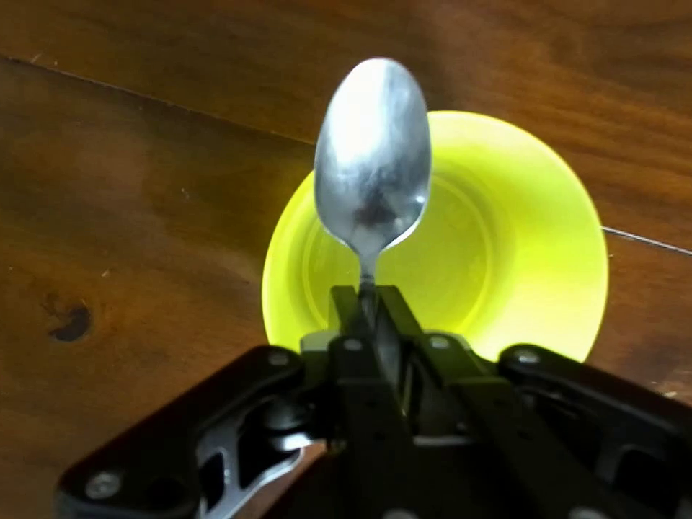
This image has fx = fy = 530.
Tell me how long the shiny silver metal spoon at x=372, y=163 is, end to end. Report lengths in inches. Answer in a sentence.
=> The span of the shiny silver metal spoon at x=372, y=163 along its longest direction is 2.7 in.
